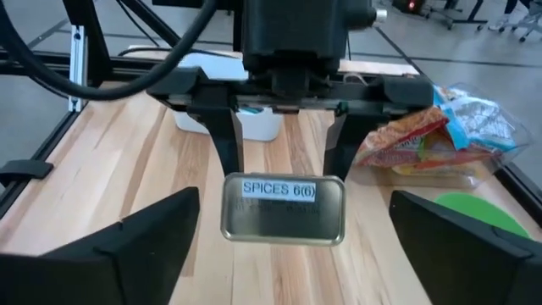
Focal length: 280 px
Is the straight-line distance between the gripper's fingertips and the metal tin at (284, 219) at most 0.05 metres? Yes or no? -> yes
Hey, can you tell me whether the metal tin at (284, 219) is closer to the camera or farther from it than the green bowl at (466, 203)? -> closer
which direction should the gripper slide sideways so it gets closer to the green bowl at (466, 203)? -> right
